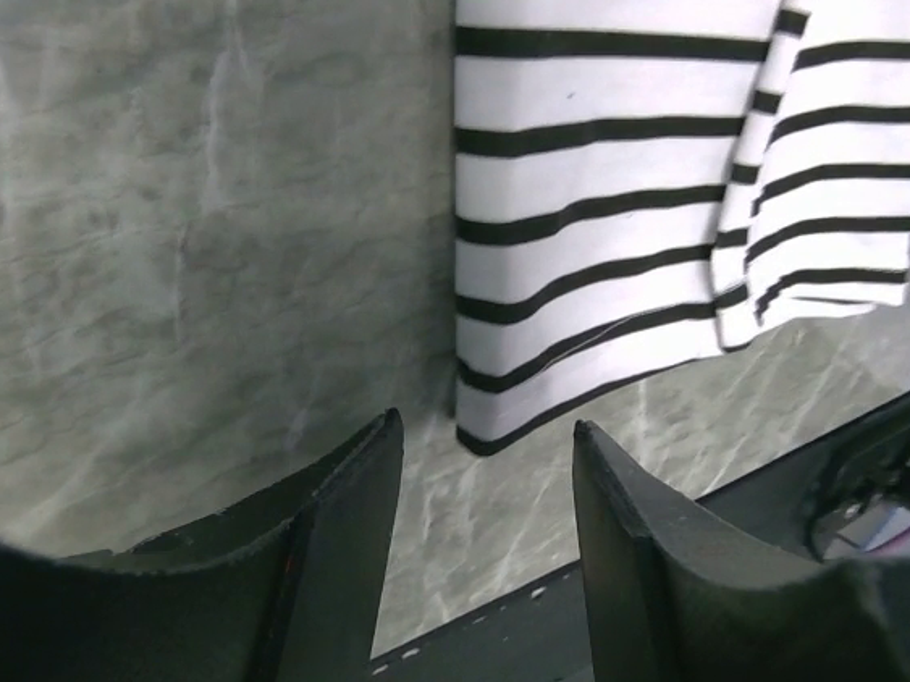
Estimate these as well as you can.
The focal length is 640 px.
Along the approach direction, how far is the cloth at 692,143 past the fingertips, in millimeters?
69 millimeters
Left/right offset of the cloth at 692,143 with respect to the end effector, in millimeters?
53 millimeters right
